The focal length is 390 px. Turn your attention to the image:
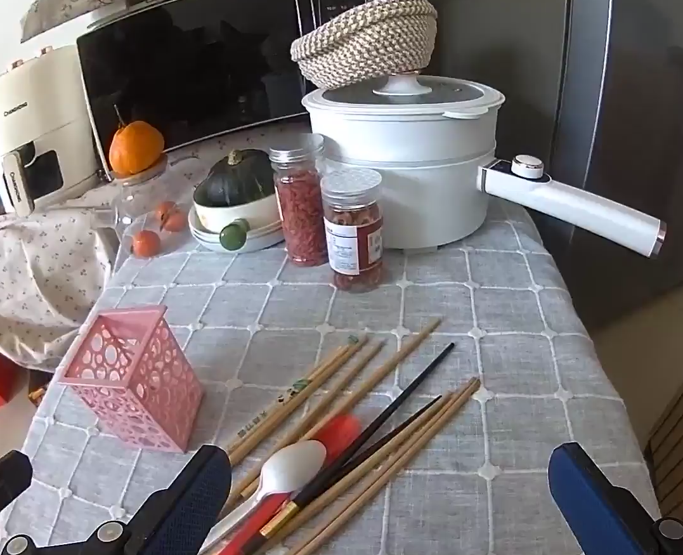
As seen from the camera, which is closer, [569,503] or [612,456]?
[569,503]

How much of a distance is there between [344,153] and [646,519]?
0.394m

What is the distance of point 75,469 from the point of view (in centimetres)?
27.1

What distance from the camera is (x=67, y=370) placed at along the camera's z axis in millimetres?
235

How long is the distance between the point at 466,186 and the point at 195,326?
0.329m

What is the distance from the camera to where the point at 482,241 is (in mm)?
463

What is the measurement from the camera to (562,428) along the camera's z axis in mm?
253

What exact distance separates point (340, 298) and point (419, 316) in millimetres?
86

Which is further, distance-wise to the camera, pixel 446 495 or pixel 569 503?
pixel 446 495

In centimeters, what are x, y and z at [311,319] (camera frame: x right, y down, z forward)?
(-3.0, 4.1, 38.9)

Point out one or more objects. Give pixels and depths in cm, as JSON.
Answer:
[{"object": "white electric pot", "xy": [408, 170], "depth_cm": 38.3}, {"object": "white spoon", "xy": [294, 465], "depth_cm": 25.0}, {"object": "pink perforated utensil basket", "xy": [139, 377], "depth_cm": 23.6}, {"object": "red spoon", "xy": [237, 551], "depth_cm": 20.5}]

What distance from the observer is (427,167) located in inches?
14.98

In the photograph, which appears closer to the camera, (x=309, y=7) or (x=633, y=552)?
(x=633, y=552)

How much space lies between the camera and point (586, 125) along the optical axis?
0.410 meters

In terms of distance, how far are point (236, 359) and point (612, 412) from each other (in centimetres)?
34.4

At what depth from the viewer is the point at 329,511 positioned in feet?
0.766

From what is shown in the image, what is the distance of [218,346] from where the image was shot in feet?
1.225

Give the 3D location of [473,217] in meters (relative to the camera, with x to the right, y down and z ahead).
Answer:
(0.155, -0.074, 0.446)
